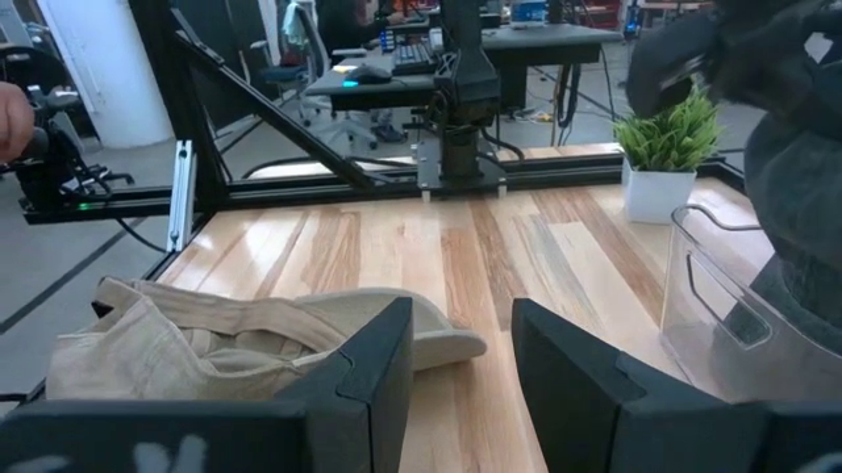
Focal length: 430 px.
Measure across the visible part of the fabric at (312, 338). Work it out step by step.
Physical size ≈ 25.8 cm
Edge pixels: (58, 338), (480, 338)
Size in the image = 480 − 58 = 422 px
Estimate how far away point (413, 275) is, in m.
0.447
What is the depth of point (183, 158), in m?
0.564
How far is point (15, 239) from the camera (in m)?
2.477
